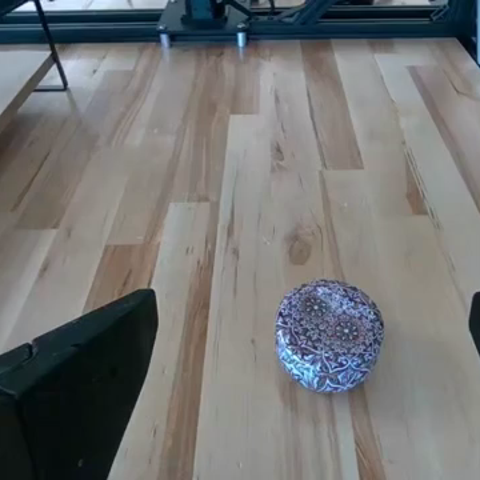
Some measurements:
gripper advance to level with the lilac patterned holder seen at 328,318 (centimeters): 12.3
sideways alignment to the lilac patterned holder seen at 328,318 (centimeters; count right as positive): 2.0
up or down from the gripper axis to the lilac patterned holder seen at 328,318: down
